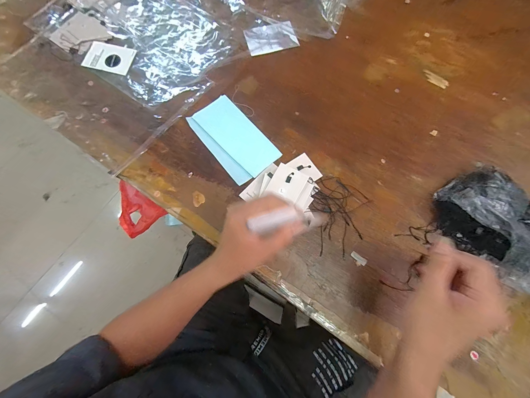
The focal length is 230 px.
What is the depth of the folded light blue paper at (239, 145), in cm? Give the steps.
Edges: (207, 105), (261, 172)
True span ~ 15.1 cm
Span in pixels = sqrt((261 - 207)**2 + (172 - 105)**2) = 86 px
Distance = focal length * true span / span in pixels = 230 * 15.1 / 86 = 40.4 cm
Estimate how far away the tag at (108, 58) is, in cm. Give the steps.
Edges: (87, 52), (132, 62)
True span ~ 9.0 cm
Span in pixels = sqrt((132 - 87)**2 + (62 - 52)**2) = 46 px
Distance = focal length * true span / span in pixels = 230 * 9.0 / 46 = 45.0 cm
